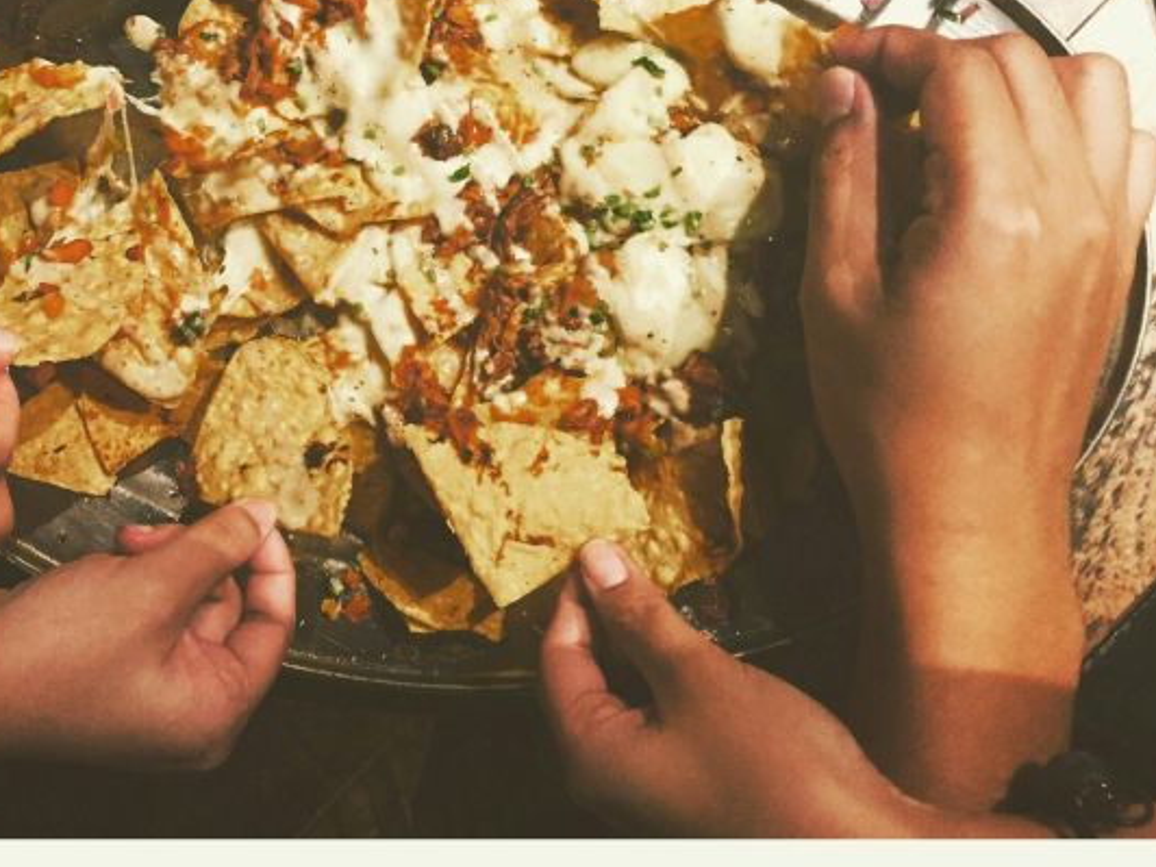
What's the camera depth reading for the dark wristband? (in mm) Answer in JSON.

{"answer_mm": 399}

